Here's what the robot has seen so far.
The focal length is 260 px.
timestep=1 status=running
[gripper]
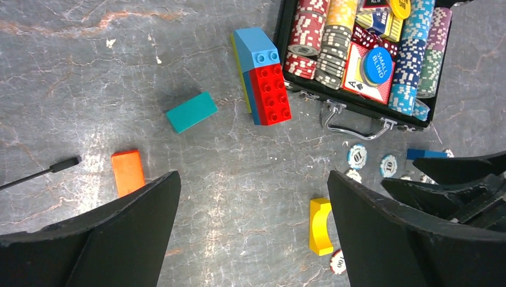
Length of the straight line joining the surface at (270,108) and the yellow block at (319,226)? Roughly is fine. about 8 inches
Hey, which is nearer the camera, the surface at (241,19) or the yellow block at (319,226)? the surface at (241,19)
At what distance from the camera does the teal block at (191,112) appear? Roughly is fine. about 11 inches
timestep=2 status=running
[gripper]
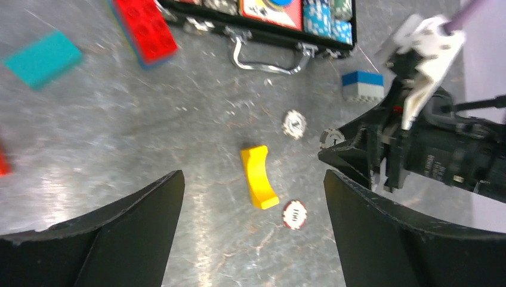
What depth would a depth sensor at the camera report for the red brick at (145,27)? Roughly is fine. about 9 inches
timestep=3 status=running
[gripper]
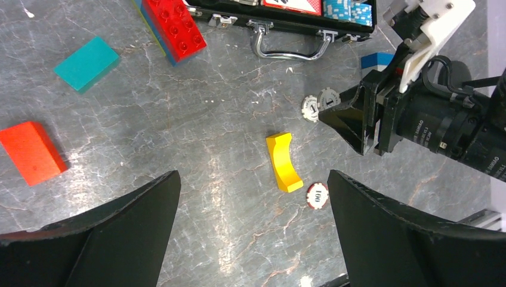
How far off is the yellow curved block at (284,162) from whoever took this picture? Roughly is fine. about 14 inches
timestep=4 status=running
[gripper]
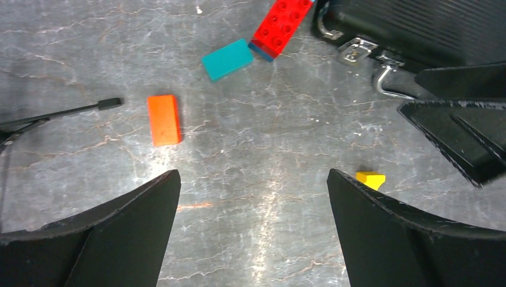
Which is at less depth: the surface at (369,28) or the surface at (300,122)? the surface at (369,28)
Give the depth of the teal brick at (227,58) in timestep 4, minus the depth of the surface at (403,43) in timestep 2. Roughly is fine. 4 inches
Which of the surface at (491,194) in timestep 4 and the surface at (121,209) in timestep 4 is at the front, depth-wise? the surface at (121,209) in timestep 4
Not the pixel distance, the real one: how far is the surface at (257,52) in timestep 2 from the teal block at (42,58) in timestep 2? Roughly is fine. about 9 inches
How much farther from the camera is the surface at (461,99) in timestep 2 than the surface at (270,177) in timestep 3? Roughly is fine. 11 inches
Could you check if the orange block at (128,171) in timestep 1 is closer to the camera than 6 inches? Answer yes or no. no
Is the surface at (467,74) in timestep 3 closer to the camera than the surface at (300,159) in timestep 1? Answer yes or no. no
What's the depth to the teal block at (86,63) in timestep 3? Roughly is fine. about 9 inches
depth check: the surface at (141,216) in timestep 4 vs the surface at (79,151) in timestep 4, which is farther the surface at (79,151) in timestep 4
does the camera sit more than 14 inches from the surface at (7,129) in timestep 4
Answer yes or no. no
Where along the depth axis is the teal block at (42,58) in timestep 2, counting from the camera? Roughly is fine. about 9 inches
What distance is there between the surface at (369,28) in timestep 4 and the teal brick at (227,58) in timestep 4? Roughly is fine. about 6 inches
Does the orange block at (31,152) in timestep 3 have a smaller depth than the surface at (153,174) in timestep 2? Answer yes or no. yes
